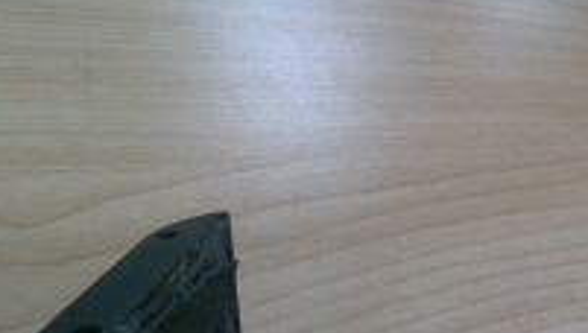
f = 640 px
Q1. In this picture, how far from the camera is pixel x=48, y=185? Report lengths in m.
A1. Estimated at 0.152 m.

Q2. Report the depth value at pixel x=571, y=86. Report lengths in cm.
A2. Roughly 21.8 cm from the viewpoint.

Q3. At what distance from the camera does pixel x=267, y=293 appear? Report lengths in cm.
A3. It's about 13.8 cm away.

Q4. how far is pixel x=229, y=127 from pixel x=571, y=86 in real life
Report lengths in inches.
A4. Looks like 4.9 in.

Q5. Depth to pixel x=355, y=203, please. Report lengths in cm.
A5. 16.1 cm, roughly.

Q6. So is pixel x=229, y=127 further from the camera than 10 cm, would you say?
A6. Yes.

